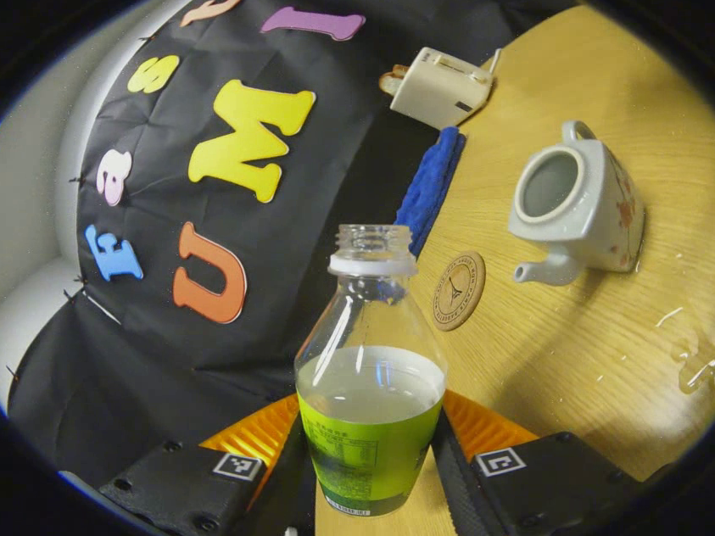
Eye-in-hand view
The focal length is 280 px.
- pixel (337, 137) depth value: 550 mm
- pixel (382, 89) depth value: 490 mm
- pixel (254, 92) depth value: 510 mm
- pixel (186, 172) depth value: 587 mm
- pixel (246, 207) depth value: 617 mm
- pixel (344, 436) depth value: 82 mm
